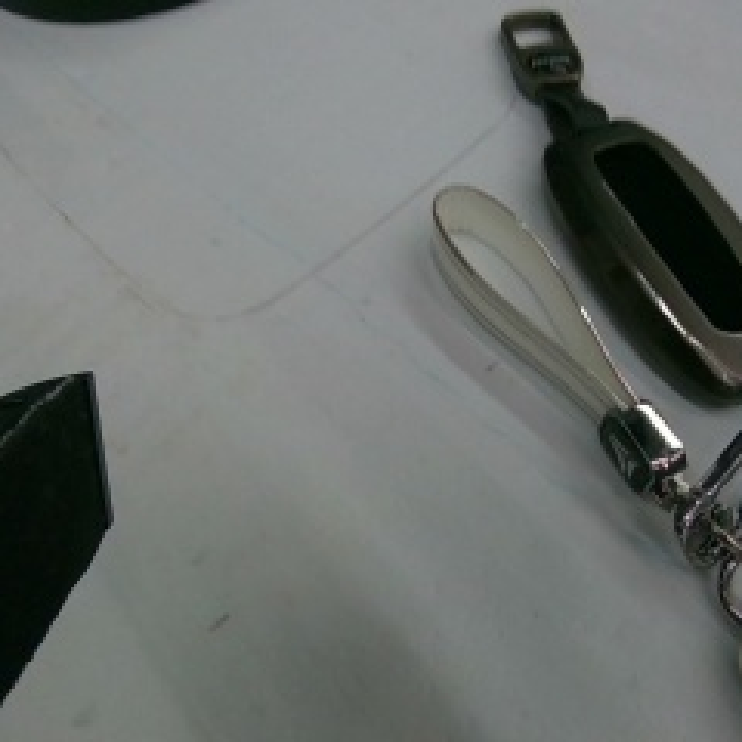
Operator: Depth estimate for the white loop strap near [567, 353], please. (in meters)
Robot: Roughly 0.154 meters.
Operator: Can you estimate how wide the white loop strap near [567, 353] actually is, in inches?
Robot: Roughly 0.8 inches.
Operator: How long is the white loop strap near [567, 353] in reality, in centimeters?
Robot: Roughly 7.2 centimeters.
